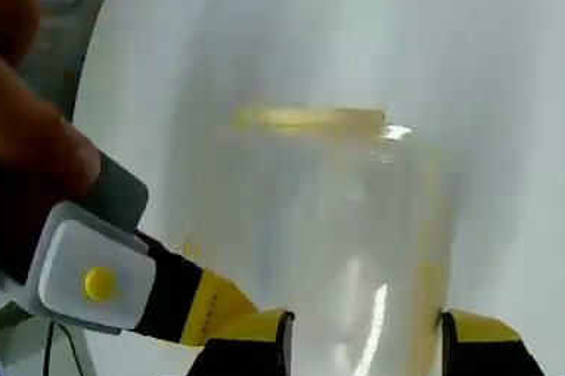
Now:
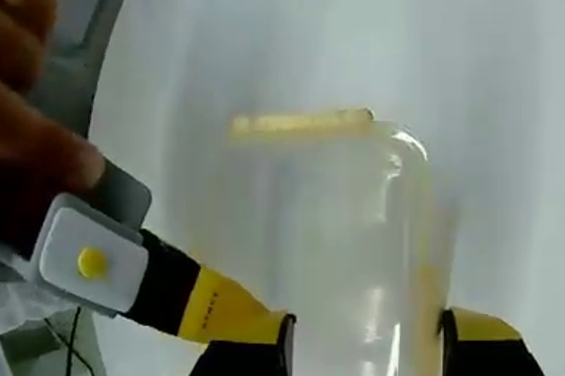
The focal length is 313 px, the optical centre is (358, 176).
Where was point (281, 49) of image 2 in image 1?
[287, 33]
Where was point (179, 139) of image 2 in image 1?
[173, 122]
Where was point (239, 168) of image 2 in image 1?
[238, 158]
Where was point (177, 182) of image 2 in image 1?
[171, 167]
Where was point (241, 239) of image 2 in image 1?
[237, 231]
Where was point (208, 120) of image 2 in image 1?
[206, 104]
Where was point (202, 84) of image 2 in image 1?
[200, 65]
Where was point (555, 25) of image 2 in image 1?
out of view
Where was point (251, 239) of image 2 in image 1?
[248, 231]
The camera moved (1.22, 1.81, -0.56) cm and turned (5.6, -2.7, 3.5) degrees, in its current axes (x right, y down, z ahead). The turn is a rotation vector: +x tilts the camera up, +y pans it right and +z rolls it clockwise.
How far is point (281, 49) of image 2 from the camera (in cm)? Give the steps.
Same point in image 1: (287, 33)
Lens distortion: too large to triangulate
Depth by eye ≈ 21.2 cm
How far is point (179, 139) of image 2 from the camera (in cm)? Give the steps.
Same point in image 1: (173, 122)
Lens distortion: too large to triangulate
Depth by eye ≈ 22.8 cm
